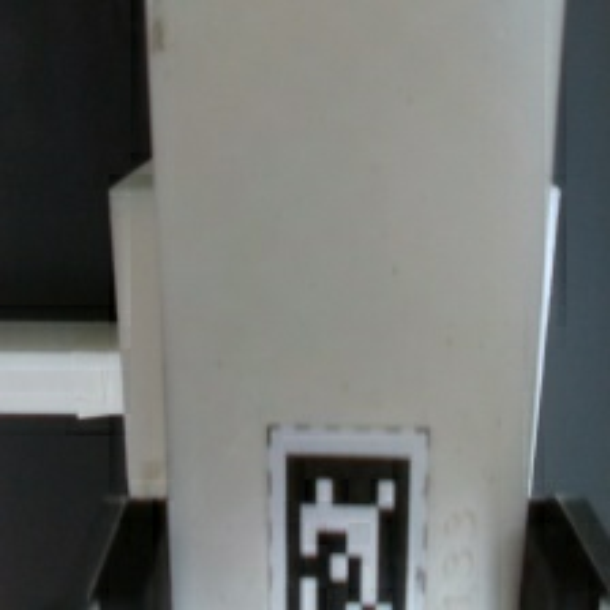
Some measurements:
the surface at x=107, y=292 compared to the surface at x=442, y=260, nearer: The surface at x=442, y=260.
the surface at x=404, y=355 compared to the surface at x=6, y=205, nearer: The surface at x=404, y=355.
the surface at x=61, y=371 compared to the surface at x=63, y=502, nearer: The surface at x=61, y=371.
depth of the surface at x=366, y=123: 6.4 centimeters.
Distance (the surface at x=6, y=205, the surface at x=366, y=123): 25.2 centimeters.
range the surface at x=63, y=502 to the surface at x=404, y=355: 27.1 centimeters.
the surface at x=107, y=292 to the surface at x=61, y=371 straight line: 3.6 centimeters.
